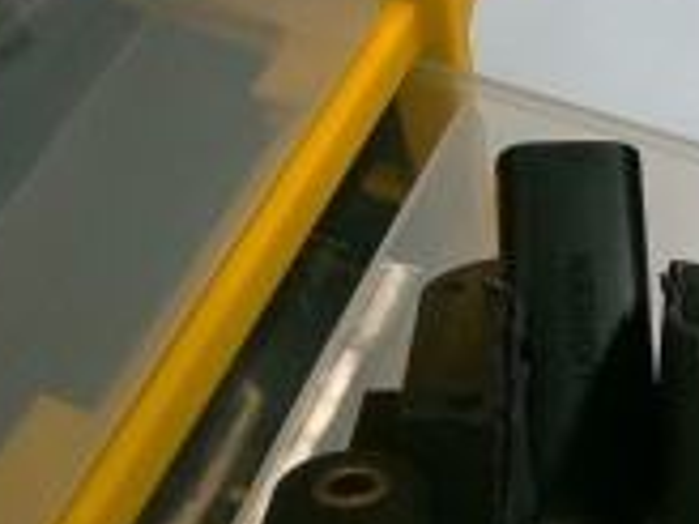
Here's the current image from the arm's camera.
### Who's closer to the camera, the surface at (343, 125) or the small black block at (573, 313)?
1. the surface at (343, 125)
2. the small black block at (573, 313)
2. the small black block at (573, 313)

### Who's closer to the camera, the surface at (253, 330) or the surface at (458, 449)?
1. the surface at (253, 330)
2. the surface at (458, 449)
2. the surface at (458, 449)

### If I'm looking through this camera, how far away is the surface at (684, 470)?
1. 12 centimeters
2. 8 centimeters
2. 8 centimeters

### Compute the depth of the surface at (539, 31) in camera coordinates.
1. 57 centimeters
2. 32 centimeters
2. 32 centimeters

